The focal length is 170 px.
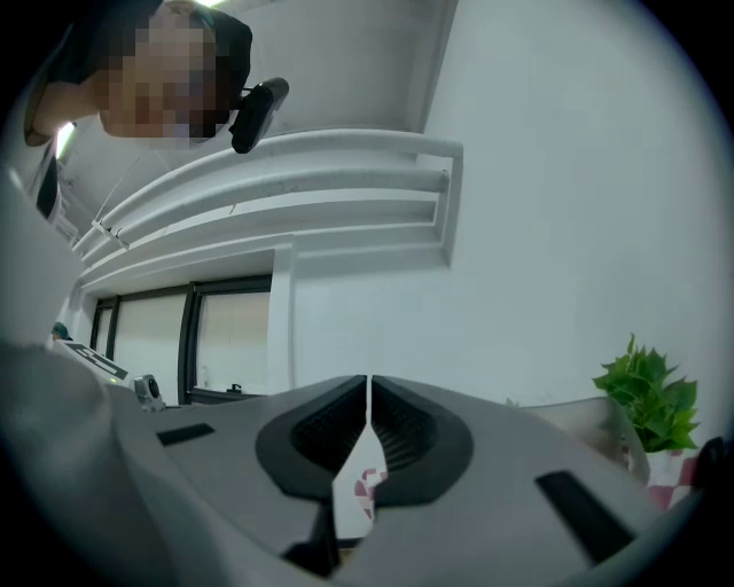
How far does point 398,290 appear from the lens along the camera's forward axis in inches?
34.43

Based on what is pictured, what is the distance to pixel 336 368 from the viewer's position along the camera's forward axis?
0.670 m

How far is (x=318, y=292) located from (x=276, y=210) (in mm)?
538

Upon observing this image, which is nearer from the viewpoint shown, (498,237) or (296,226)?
(498,237)

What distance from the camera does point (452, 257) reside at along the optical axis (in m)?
0.922

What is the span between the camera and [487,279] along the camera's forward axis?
0.653 m

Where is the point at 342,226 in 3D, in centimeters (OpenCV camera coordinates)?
(-16.4, -37.9, 99.5)

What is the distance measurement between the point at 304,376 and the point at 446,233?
1047 mm

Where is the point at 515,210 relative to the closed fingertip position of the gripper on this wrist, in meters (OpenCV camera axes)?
(0.517, -0.331, 0.364)

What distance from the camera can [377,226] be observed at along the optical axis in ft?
3.398

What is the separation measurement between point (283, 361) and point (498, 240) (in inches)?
38.01

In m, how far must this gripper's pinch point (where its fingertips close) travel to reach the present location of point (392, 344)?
0.687

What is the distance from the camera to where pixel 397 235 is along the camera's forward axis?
3.359 ft

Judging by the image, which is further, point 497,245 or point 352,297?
point 352,297

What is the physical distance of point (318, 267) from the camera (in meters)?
0.866

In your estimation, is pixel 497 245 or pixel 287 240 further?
pixel 287 240

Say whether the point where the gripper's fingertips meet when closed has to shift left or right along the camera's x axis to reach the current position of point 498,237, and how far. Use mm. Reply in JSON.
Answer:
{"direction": "right", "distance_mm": 510}

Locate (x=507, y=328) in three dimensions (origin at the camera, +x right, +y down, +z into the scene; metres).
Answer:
(0.521, 0.147, 0.549)

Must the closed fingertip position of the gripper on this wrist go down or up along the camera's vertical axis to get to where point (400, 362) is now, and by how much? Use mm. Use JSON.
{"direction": "down", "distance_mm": 271}

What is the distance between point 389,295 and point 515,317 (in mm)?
552

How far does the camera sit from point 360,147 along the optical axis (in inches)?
25.05

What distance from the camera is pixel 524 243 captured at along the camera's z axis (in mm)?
456

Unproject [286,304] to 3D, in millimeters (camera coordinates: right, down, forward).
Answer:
(-365, 64, 713)

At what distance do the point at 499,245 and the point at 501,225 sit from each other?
0.263 ft

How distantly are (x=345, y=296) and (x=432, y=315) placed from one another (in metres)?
0.446
